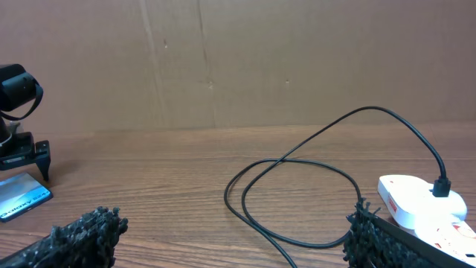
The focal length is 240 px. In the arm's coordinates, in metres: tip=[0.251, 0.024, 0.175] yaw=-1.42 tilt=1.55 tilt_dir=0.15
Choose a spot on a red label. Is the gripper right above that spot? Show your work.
Red label: pixel (390, 201)
Spot straight below the gripper: below the image
Offset right in the image ~ 0.177 m
Offset up in the image ~ 0.162 m
Image right, in the arm's axes = (cos(yaw), sin(yaw)) = (cos(-1.42), sin(-1.42)) = (0.150, -0.989)
Image up, in the arm's axes = (-sin(yaw), cos(yaw)) = (0.989, 0.150)
Move = offset right * image right + offset up * image up = 0.177 * (0.150, -0.989) + 0.162 * (0.989, 0.150) = (0.187, -0.151) m
Goal = tip + move = (0.251, 0.024) + (0.187, -0.151) = (0.438, -0.127) m
Length of the move = sqrt(0.187**2 + (-0.151)**2) = 0.240 m
Lined up (within 0.02 m)? 0.240 >= 0.02, so no
